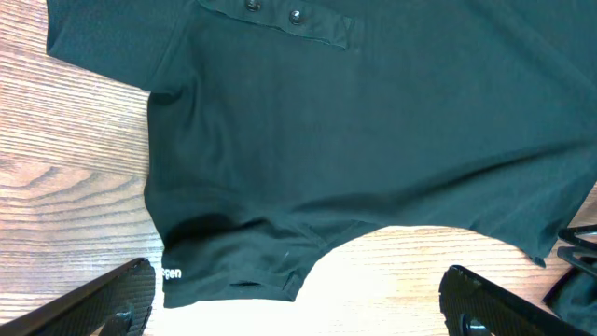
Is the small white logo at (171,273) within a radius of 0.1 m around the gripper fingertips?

no

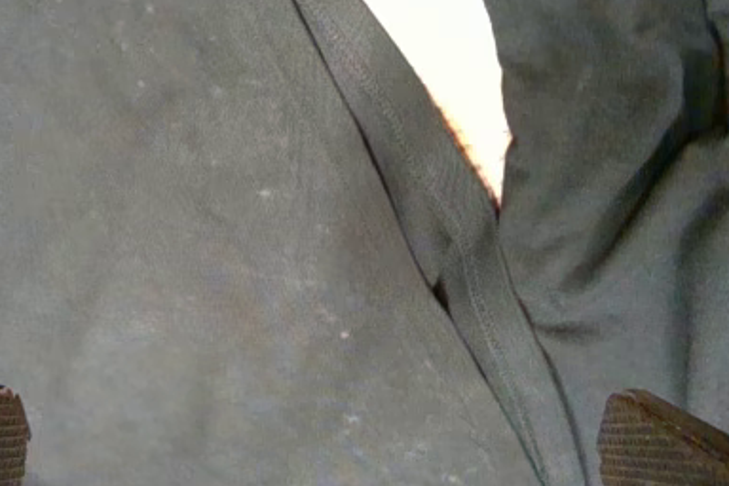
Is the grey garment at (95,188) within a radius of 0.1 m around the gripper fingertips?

no

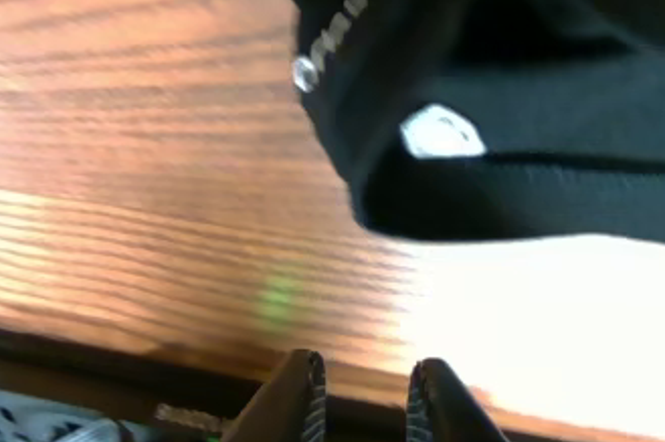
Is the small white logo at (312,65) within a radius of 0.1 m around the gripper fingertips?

yes

